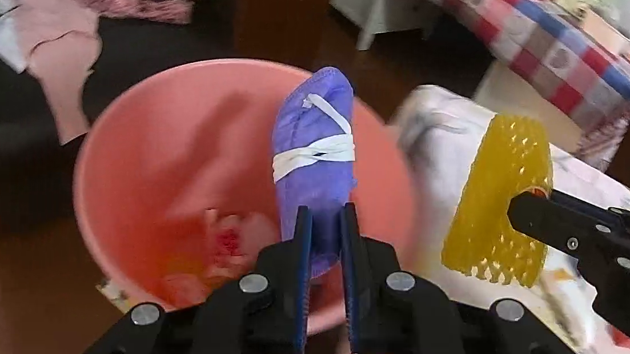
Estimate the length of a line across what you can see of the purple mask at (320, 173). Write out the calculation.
True size ≈ 3.5 cm
Endpoints: (272, 175), (353, 172)
Size in pixels = √((353 - 272)² + (175 - 172)²) = 81 px
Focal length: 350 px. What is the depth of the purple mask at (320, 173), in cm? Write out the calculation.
Distance = focal length × true size / size in pixels = 350 × 3.5 / 81 = 15.1 cm
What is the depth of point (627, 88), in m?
0.624
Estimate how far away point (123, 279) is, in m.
0.140
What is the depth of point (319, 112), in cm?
16.1
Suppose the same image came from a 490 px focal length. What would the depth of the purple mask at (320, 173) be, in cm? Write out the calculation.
Distance = focal length × true size / size in pixels = 490 × 3.5 / 81 = 21.2 cm
